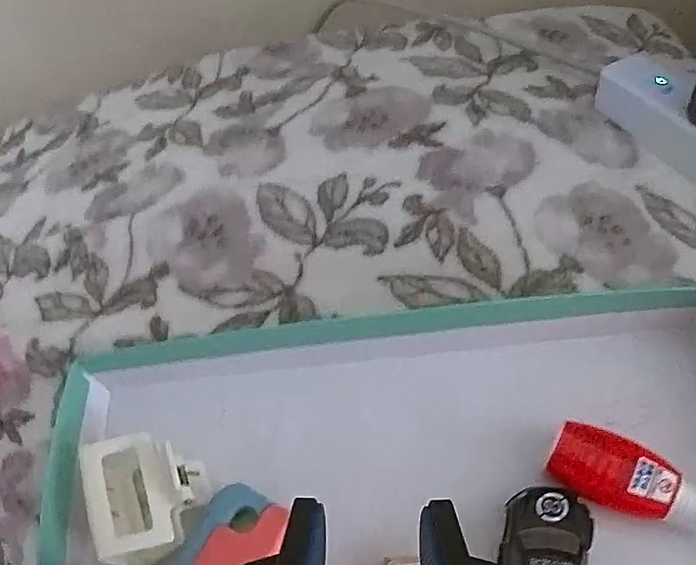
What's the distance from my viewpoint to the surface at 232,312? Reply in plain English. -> Roughly 11 in.
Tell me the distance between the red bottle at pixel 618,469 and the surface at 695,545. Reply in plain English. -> They're about 2 in apart.
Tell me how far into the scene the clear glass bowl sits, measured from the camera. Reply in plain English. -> I don't see a clear glass bowl.
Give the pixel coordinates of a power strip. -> 673,128
